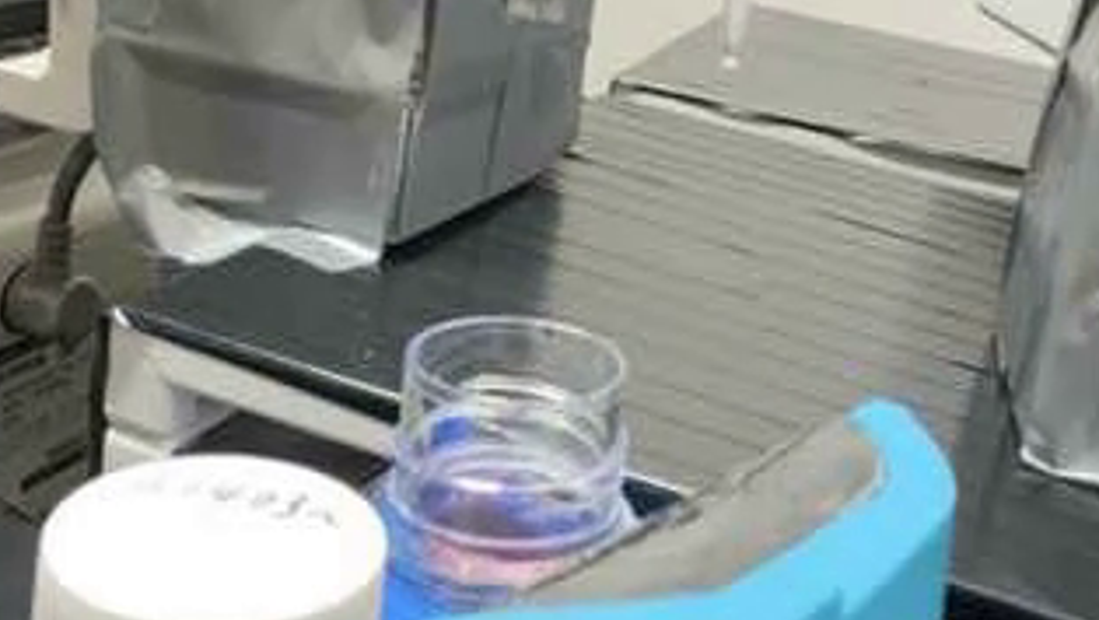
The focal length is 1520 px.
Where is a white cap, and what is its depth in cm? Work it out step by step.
Location: (211, 579)
Edges: (37, 587), (380, 600)
Apparent size = √((380 − 37)² + (600 − 587)²) = 343 px
Real size ≈ 3.7 cm
Distance from the camera = focal length × real size / apparent size = 1520 × 3.7 / 343 = 16.4 cm
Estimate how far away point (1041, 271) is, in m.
0.320
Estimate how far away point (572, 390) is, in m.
0.236
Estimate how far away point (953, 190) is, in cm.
49.7
